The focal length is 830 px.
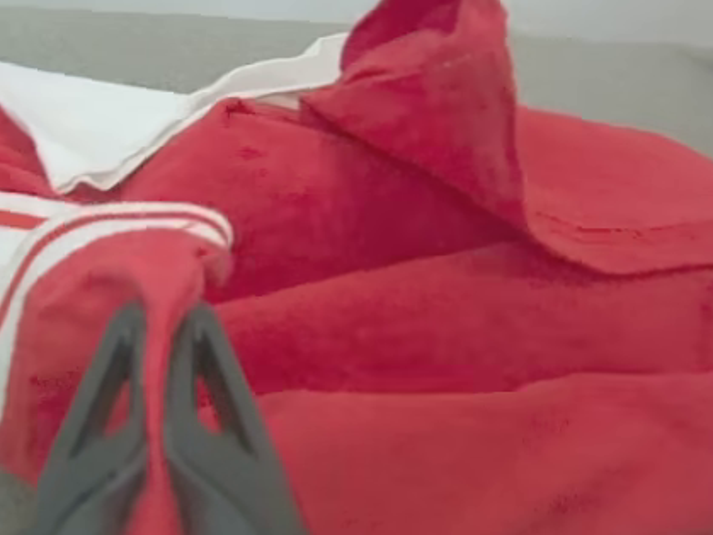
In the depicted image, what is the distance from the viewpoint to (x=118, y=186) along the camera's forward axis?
0.218 m

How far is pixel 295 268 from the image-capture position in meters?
0.209

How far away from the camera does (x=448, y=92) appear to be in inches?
7.80

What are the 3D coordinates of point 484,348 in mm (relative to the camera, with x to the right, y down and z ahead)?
(29, 19, 204)

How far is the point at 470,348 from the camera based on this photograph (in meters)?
0.203

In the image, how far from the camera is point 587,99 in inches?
17.32

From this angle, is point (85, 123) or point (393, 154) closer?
point (393, 154)

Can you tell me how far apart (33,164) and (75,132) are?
1.9 cm

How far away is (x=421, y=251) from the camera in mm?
216

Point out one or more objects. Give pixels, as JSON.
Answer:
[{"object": "fabric", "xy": [148, 336]}]

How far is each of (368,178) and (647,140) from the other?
112 millimetres

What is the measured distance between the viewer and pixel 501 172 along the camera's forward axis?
0.204 meters

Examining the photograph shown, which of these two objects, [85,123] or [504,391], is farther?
[85,123]

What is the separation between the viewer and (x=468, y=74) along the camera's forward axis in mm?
196

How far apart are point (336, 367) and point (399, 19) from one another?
0.299 feet

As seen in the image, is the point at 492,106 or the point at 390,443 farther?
the point at 492,106

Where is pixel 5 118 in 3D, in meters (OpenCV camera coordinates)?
(-0.109, -0.048, 0.244)

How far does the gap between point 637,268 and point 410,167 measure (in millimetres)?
62
